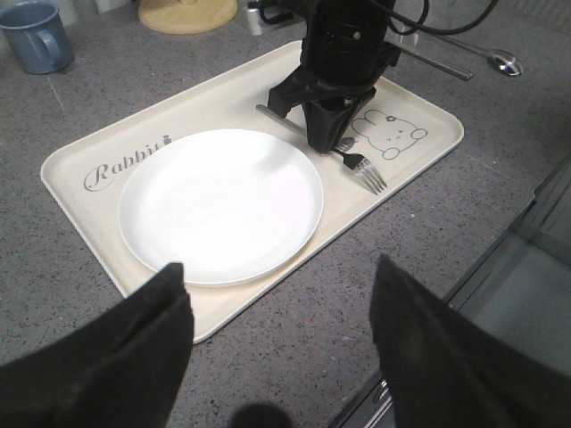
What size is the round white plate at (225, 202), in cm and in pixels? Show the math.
True size ≈ 18.1 cm
Edge pixels: (119, 224), (322, 190)
Size in the image = sqrt((322 - 119)^2 + (224 - 190)^2) = 206 px
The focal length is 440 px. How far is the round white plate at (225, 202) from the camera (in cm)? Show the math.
Distance = focal length * true size / size in the image = 440 * 18.1 / 206 = 38.7 cm
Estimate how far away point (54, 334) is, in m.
0.333
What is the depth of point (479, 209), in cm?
40.5
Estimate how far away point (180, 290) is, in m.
0.104
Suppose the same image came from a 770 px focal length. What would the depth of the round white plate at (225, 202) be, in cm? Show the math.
Distance = focal length * true size / size in the image = 770 * 18.1 / 206 = 67.7 cm
